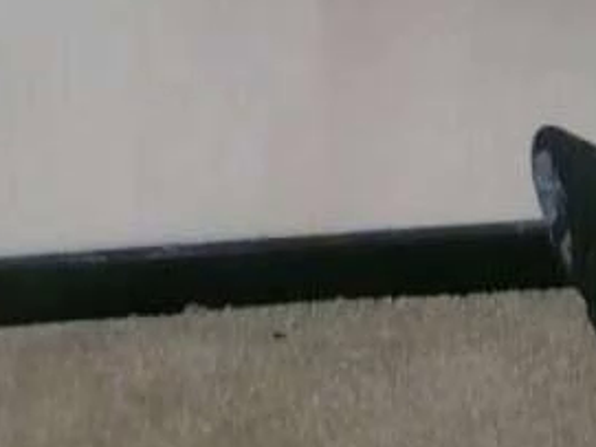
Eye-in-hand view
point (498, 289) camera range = 25.5in
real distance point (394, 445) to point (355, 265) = 4.8in
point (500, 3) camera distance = 21.1in
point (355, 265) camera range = 24.3in
